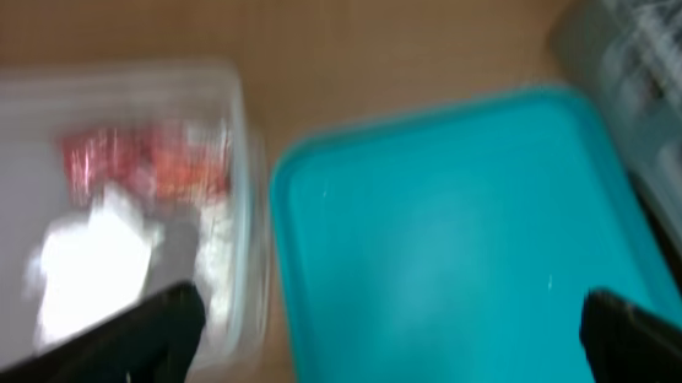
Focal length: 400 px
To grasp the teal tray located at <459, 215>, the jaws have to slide right.
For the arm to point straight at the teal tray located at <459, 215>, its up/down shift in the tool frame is 0.121 m down.
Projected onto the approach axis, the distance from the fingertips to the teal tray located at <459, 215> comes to 0.221 m.
